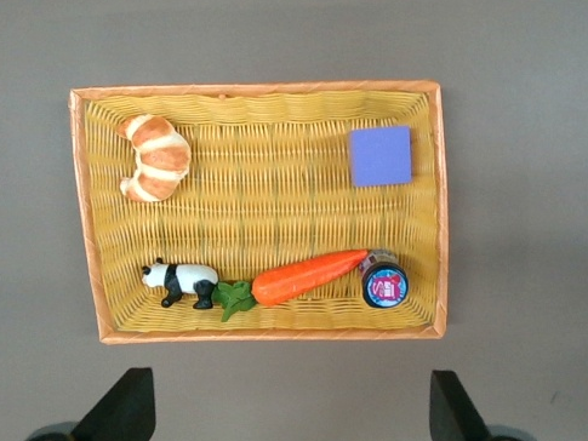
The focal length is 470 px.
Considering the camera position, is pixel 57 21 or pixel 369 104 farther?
pixel 57 21

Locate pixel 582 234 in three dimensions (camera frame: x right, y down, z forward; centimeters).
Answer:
(35.6, 1.7, 55.6)

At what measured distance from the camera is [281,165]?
56.4 cm

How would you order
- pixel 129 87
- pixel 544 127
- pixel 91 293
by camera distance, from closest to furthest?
pixel 129 87
pixel 544 127
pixel 91 293

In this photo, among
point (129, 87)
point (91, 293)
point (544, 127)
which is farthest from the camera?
point (91, 293)

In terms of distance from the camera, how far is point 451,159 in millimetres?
554

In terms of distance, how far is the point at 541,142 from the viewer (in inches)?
21.44

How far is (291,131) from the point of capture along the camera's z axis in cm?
55.7

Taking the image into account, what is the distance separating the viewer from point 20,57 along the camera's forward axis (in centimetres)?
56.9

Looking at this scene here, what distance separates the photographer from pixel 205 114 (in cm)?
54.2

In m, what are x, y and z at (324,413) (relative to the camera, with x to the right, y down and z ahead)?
(0.040, 0.251, 0.606)

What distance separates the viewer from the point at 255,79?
21.92 inches

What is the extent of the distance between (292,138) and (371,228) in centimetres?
14.3

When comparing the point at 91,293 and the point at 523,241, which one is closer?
the point at 523,241

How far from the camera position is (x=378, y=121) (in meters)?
0.546

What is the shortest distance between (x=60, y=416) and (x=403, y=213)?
515mm

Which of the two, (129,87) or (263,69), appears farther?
(263,69)

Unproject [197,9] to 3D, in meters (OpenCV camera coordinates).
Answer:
(-0.112, -0.246, 0.550)

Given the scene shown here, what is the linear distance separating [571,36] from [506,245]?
256 mm

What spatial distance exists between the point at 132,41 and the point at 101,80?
0.059m

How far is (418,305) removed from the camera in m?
0.540

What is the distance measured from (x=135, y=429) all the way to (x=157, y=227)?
463 mm

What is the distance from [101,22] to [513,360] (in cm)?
65.1
